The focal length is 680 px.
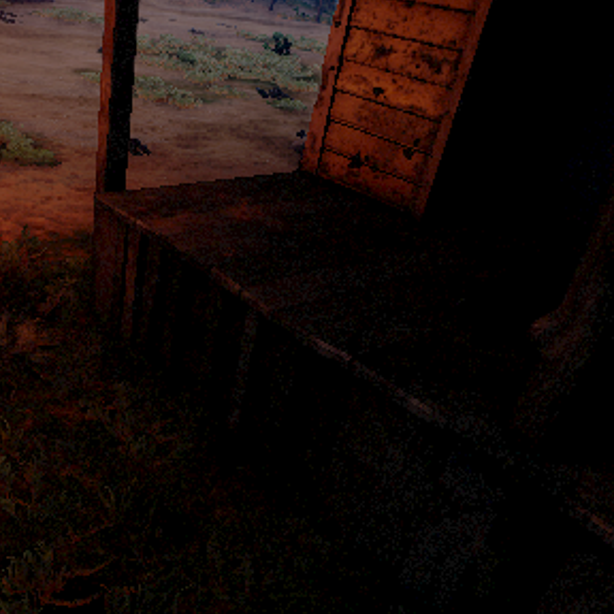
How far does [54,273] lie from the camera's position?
5.26m

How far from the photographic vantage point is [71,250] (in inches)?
231

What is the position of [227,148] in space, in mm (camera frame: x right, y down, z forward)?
(-1234, -2250, 9995)

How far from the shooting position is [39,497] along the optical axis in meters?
3.20

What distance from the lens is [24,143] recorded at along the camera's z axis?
26.9 ft

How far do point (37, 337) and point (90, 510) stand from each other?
123 centimetres

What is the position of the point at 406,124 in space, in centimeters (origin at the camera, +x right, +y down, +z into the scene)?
(62, -123, 505)

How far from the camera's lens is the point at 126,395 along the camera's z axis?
4060 millimetres

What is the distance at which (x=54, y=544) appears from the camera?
2.95m

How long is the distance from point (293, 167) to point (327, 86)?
167 inches

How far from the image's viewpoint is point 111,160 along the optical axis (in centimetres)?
440

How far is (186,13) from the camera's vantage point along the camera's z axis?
80.6 ft

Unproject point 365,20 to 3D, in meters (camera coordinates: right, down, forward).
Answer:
(0.34, -1.97, 5.13)

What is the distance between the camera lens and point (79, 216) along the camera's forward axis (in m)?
6.59
